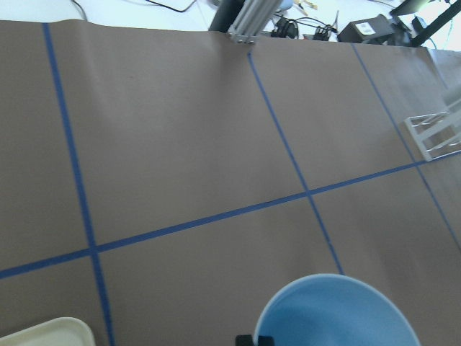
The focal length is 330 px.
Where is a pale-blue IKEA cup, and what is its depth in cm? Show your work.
Location: (320, 309)
Edge pixels: (263, 309), (398, 309)
Span in pixels = 398 - 263 = 135 px
Physical span: about 7.3 cm
Depth = focal length * physical span / span in pixels = 330 * 7.3 / 135 = 17.8 cm
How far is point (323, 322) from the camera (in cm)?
19.9
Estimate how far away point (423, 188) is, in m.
0.837
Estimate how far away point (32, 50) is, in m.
0.526
